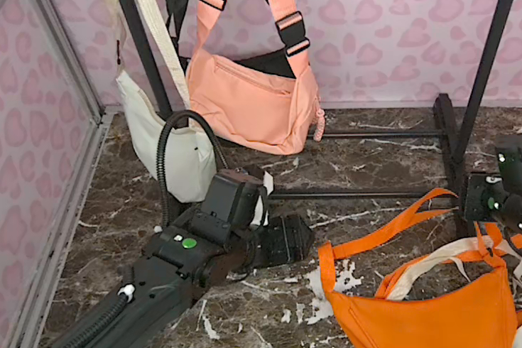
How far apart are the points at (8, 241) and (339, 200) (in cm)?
61.6
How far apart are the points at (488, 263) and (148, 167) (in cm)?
66.0
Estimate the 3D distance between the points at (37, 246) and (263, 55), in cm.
58.6
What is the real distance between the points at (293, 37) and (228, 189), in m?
0.29
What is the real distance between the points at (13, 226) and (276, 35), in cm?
60.6
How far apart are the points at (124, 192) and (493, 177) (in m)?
0.74
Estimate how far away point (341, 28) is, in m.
1.11
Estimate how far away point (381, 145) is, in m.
1.16
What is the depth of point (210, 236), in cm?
62.9
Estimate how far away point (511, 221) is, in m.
0.64
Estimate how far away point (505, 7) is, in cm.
80.5
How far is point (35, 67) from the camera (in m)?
1.04
